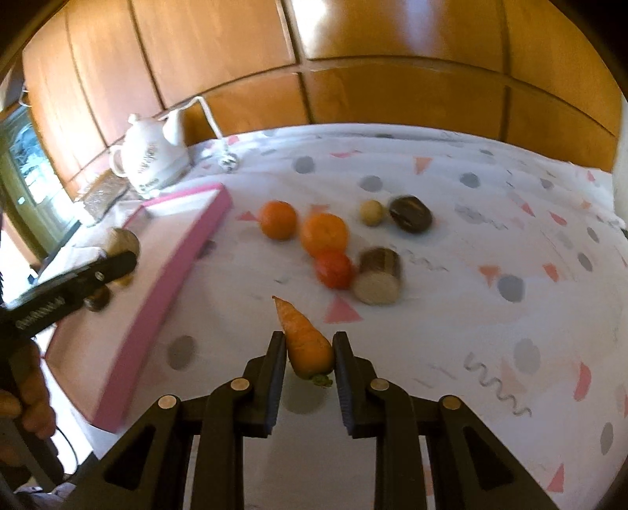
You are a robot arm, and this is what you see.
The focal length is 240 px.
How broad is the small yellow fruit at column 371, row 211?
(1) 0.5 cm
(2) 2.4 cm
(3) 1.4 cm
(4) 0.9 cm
(2)
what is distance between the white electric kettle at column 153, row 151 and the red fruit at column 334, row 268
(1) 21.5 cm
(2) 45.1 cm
(2)
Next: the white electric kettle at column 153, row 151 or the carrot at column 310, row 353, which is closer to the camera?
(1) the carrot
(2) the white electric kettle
(1)
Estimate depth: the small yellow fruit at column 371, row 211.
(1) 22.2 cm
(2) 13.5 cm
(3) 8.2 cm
(1)
